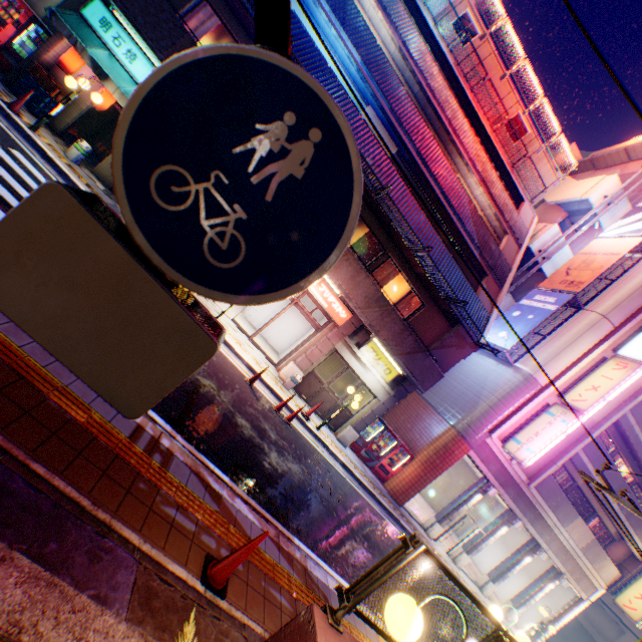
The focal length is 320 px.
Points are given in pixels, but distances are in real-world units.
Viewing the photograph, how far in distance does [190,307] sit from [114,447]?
4.25 metres

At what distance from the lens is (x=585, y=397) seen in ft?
48.0

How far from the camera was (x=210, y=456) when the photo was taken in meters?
5.95

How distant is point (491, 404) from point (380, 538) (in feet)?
28.4

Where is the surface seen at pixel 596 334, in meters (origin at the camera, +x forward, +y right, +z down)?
(15.48, 13.28, 0.65)

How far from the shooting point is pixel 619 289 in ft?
52.3

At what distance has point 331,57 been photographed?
448cm

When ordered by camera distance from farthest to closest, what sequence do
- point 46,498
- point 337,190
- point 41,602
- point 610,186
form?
point 610,186, point 46,498, point 41,602, point 337,190

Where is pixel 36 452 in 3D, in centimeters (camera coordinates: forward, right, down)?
(320, -283, 131)

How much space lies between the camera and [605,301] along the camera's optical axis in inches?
627

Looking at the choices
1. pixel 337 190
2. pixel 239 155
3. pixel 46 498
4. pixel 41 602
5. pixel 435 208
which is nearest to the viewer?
pixel 239 155

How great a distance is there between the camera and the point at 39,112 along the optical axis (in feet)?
34.5

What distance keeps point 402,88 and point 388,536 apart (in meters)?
18.0

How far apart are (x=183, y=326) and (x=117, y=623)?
3.26 meters

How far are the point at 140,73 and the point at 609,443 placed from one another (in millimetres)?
29051

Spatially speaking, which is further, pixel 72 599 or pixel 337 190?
pixel 72 599

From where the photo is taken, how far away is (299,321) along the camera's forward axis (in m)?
16.6

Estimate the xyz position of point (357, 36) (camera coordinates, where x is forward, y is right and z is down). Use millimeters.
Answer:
(12672, 1445, -11226)

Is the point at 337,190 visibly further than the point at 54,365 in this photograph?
No

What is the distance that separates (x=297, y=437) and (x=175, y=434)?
19.2ft

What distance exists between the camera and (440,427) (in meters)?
16.5

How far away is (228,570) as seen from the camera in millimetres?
3863

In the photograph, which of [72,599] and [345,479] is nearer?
[72,599]
